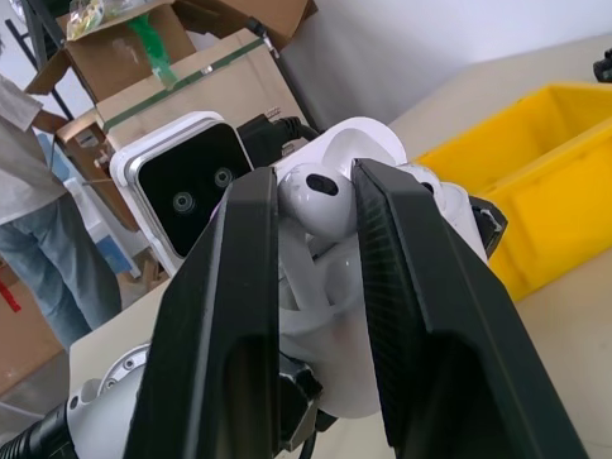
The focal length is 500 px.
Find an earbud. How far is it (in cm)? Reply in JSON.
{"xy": [315, 195], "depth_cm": 9.4}
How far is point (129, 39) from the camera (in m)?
1.124
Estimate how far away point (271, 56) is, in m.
1.201
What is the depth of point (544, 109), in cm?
42.6
